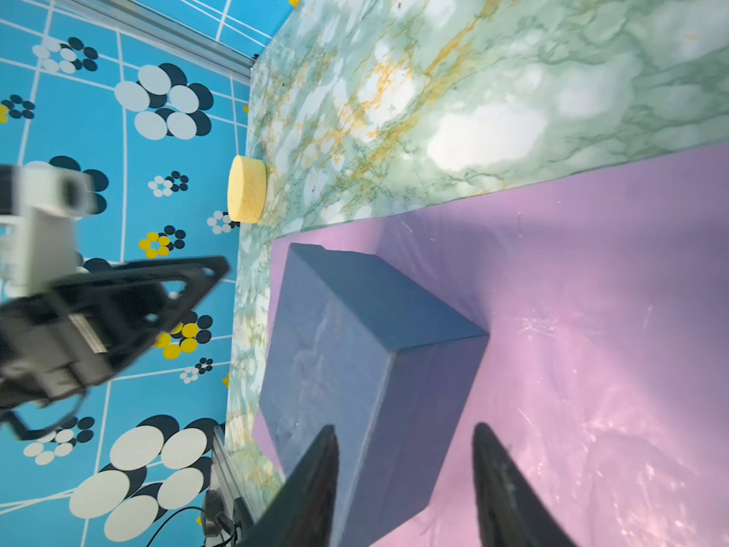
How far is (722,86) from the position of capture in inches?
3.67

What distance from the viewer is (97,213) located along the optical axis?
59.2 centimetres

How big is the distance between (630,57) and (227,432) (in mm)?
753

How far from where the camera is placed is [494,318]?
0.545 ft

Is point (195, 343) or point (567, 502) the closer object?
point (567, 502)

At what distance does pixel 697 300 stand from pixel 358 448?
0.489 feet

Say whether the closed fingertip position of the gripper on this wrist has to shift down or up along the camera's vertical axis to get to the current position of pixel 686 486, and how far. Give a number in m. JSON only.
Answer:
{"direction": "down", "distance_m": 0.027}

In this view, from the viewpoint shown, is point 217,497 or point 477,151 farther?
point 217,497

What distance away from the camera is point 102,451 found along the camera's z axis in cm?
63.2

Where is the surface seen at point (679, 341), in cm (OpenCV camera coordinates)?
(12.1, 2.5, 10.2)

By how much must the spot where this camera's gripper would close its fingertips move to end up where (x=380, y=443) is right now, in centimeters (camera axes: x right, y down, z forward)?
(-0.3, 2.7, 5.0)

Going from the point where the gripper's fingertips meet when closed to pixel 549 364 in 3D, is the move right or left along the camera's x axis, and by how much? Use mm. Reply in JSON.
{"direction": "right", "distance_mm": 79}

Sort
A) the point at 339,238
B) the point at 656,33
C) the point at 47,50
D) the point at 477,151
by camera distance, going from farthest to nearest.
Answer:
1. the point at 47,50
2. the point at 339,238
3. the point at 477,151
4. the point at 656,33

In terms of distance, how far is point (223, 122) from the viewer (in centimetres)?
67.7

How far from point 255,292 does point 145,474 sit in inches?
17.36

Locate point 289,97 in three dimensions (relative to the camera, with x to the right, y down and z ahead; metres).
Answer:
(-0.103, -0.235, 0.446)

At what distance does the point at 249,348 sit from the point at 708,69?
0.59 metres

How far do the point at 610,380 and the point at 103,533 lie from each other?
88.4 cm

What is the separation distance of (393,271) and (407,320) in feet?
0.26

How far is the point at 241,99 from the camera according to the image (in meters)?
0.69

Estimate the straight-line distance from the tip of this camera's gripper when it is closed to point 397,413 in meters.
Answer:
0.05

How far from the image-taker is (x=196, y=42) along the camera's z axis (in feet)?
2.03

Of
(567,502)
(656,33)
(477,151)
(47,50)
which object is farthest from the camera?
(47,50)

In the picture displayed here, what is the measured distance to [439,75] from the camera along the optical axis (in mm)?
209

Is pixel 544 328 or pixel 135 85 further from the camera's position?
pixel 135 85

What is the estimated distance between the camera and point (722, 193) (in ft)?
0.30

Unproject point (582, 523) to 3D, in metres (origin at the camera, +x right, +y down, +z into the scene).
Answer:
(0.098, 0.106, 0.128)
